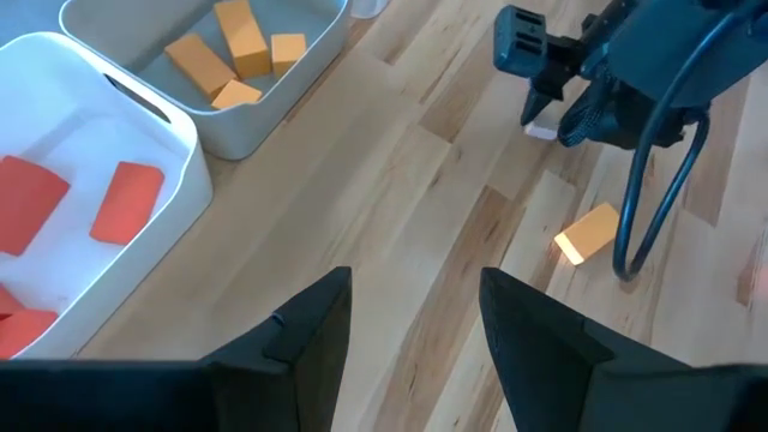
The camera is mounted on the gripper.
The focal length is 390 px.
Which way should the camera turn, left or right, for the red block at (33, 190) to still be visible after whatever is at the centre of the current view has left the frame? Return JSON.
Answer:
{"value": "left"}
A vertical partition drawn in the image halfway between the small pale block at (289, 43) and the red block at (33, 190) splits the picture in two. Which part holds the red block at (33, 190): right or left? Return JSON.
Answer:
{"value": "left"}
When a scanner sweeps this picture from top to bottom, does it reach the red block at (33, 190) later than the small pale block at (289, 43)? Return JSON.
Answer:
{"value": "yes"}
